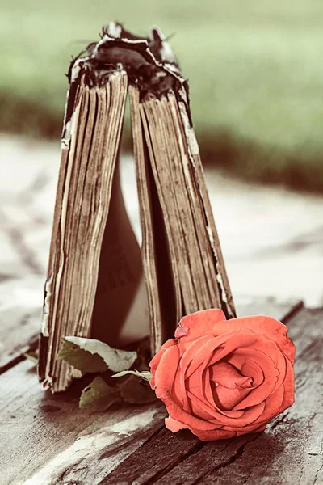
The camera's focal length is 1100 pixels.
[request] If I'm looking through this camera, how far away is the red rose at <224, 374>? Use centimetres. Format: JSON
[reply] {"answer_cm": 44.3}
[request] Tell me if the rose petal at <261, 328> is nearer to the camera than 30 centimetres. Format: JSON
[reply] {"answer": false}
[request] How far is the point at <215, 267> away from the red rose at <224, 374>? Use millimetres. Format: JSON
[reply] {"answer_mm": 73}
